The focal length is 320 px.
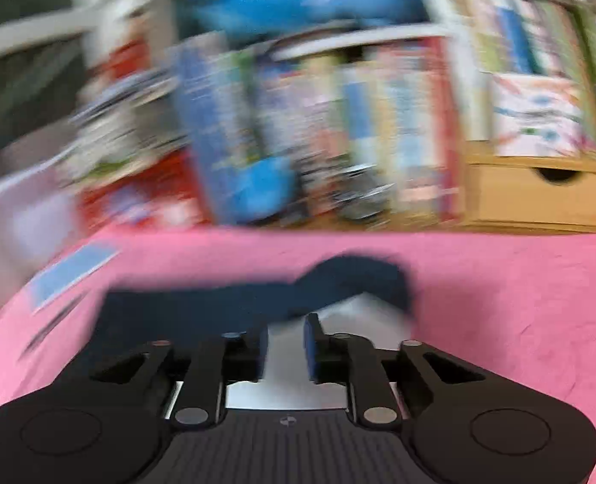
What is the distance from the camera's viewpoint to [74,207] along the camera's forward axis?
22.59 inches

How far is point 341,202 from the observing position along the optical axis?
42.2 centimetres

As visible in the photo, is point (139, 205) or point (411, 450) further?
point (139, 205)

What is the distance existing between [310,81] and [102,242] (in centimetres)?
45.8

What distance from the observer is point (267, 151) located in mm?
419

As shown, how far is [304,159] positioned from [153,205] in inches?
10.35

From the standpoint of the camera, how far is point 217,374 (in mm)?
70

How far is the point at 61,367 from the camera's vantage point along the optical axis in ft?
0.85

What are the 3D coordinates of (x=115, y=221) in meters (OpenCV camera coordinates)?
(-0.355, -0.040, 0.554)

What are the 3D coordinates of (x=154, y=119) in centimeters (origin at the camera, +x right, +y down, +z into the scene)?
(-19.7, -17.0, 39.0)

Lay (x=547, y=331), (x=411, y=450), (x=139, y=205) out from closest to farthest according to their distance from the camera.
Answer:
(x=411, y=450)
(x=547, y=331)
(x=139, y=205)

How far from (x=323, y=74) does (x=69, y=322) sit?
450 millimetres

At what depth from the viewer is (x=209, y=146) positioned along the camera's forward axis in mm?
418

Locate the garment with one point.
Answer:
[216, 306]

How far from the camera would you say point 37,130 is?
48.2 cm

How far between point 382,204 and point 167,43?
14.57 inches

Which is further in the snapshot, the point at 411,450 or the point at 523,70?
the point at 523,70

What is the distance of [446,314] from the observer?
0.25m
